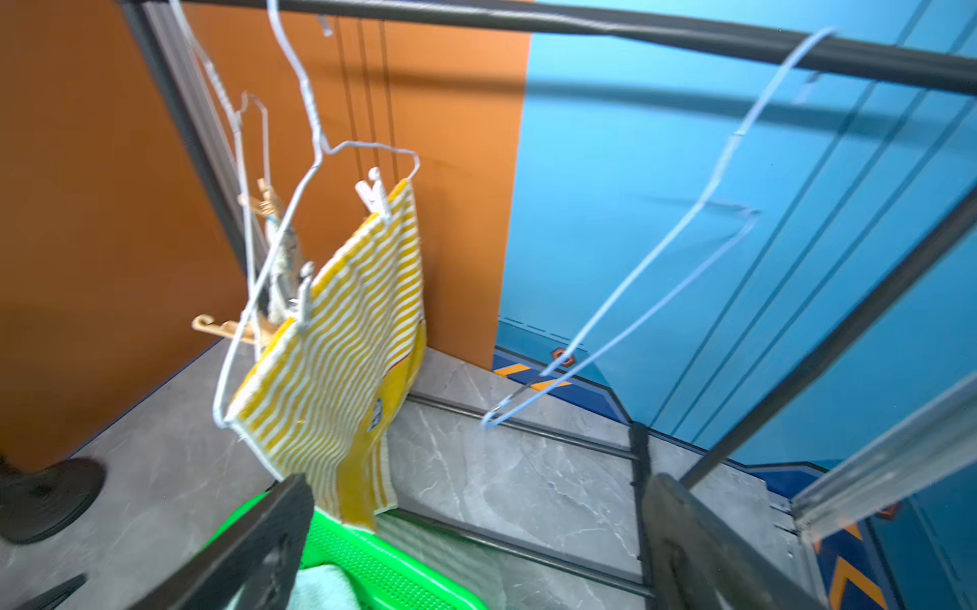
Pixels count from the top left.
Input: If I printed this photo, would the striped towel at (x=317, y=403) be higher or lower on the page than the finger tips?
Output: higher
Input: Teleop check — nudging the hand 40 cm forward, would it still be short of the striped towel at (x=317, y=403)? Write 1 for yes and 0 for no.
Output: 0
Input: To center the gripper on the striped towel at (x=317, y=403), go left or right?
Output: left
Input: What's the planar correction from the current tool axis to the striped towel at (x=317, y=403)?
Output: left by 17.0 cm; down by 16.2 cm
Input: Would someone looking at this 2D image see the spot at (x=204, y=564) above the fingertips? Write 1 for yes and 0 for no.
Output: 0
